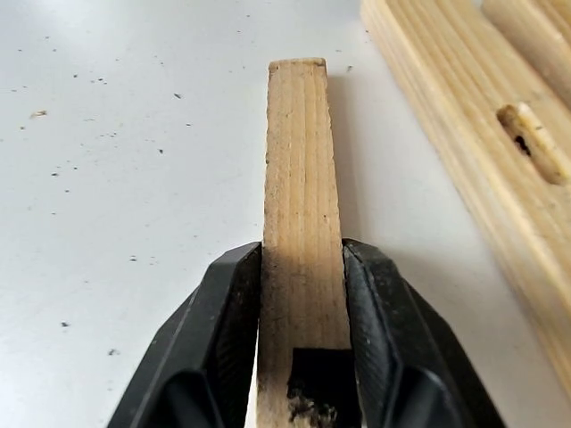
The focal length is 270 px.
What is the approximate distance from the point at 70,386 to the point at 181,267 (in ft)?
0.17

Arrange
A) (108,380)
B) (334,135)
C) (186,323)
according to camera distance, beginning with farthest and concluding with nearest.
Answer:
(334,135) > (108,380) > (186,323)

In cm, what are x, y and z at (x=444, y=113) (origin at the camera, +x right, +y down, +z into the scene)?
(6.4, -4.9, 11.3)

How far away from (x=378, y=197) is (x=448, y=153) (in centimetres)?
3.5

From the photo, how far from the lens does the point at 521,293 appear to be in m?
0.10

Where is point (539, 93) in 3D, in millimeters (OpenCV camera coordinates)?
(99, -55, 107)

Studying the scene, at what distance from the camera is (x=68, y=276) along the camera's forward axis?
0.11 metres

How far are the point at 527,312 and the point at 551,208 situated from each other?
37 millimetres

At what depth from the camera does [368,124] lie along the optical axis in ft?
0.45

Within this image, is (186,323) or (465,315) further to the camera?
(465,315)

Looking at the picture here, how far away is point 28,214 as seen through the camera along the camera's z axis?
0.12 m

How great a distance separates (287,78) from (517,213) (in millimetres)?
107

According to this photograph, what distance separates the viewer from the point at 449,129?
113 millimetres

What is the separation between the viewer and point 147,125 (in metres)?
0.14

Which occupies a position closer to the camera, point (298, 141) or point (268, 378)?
point (268, 378)

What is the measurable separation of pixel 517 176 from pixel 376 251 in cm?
5.8

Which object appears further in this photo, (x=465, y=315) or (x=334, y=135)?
(x=334, y=135)

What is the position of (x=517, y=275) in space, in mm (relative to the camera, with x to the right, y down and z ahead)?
(78, 15, 94)

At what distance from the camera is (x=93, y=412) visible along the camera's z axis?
3.46 inches

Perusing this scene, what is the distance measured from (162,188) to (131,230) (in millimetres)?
23

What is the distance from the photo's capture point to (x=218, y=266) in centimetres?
7.2

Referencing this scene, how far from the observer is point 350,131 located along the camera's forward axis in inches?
5.33

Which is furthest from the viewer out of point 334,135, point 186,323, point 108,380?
point 334,135
